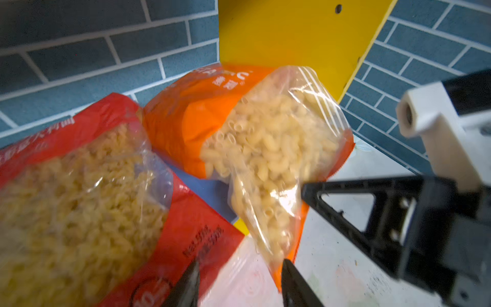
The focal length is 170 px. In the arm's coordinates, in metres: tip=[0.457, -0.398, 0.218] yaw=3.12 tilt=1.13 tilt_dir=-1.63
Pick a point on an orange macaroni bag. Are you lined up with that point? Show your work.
Orange macaroni bag: pixel (251, 127)
Going straight down, the gripper lands at: (226, 295)
Offset right in the image ≈ 0.010 m
Offset up in the image ≈ 0.091 m
Image right, in the arm's axes = (cos(yaw), sin(yaw)) = (cos(3.12), sin(3.12)) = (-1.000, 0.022)
Image up, in the arm's axes = (-sin(yaw), cos(yaw)) = (-0.022, -1.000)
Move = offset right × image right + offset up × image up = 0.010 × (-1.000, 0.022) + 0.091 × (-0.022, -1.000) = (-0.012, -0.091) m
Target = tip + move = (0.457, -0.398) + (-0.012, -0.091) = (0.445, -0.489) m
Length of the move = √((-0.012)² + (-0.091)²) = 0.092 m
Lined up (within 0.02 m)? 0.092 ≥ 0.02, so no
